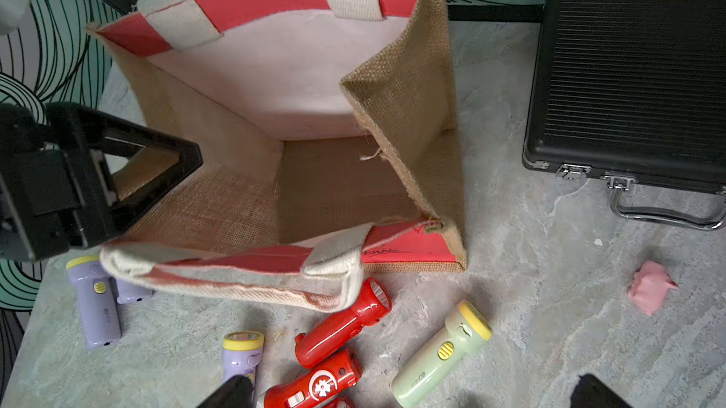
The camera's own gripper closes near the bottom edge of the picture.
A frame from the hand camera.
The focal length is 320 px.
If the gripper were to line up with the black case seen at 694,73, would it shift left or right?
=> right
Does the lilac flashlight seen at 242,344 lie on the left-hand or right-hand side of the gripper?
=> left
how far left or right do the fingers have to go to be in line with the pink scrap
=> 10 in to the right
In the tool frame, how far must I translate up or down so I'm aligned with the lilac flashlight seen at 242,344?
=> 8 in down
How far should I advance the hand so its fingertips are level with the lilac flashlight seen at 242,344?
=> 8 in
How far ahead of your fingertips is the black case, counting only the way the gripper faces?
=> 11 in
